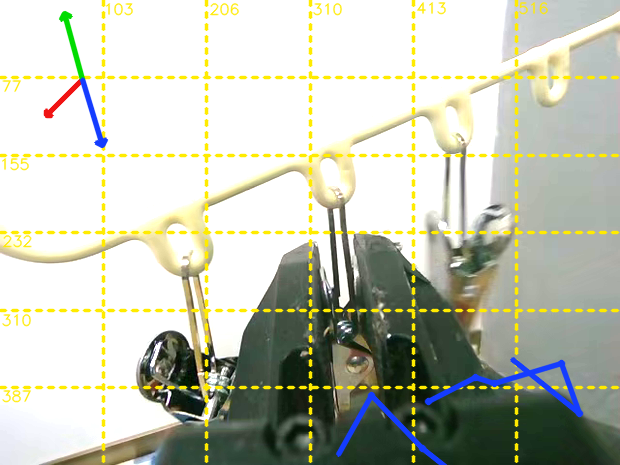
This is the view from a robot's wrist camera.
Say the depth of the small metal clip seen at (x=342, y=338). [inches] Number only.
3.5

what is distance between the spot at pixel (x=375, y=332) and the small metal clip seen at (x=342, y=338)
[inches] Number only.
0.8

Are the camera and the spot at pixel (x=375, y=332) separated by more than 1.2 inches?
yes

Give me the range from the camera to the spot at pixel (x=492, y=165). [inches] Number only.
32.7

